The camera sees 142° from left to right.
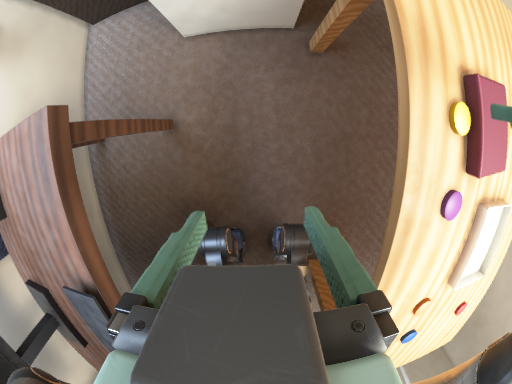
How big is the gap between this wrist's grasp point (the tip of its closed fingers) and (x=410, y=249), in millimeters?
313

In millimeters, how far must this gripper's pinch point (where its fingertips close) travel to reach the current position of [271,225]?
945

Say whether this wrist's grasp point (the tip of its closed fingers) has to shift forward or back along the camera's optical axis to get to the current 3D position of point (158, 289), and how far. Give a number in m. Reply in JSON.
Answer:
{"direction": "back", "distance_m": 0.088}

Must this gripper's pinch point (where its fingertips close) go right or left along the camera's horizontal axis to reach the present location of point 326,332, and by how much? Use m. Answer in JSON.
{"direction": "right", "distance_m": 0.021}

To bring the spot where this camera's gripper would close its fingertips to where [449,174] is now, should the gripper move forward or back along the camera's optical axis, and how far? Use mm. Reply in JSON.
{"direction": "forward", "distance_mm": 76}

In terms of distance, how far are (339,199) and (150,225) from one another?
3.567 feet

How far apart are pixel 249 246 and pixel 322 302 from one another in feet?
1.657

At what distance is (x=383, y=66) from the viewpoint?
80.8 centimetres

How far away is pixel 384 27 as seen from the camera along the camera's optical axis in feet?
2.386

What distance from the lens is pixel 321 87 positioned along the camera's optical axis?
86.8 cm

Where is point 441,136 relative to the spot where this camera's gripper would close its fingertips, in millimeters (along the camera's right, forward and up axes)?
(293, 58, 109)

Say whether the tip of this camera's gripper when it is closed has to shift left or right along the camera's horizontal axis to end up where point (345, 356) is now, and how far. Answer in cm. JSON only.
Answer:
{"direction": "right", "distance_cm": 2.4}

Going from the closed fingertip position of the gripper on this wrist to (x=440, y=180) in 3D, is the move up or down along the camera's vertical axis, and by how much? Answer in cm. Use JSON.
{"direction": "up", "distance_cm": 4.1}

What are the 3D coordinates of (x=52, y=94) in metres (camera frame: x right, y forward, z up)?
(-1.052, 0.609, 0.504)

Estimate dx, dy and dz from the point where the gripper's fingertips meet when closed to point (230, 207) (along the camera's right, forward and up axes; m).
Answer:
(-0.131, 0.898, -0.059)

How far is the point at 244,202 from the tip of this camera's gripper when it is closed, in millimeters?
891

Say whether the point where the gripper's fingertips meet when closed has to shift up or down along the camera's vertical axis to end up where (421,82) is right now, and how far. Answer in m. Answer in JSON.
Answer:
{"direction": "up", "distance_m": 0.180}

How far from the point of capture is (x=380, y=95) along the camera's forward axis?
2.829ft

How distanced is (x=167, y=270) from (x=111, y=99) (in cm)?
122.7

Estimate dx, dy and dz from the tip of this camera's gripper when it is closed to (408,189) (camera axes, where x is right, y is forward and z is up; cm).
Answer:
(23.1, 8.6, 2.5)
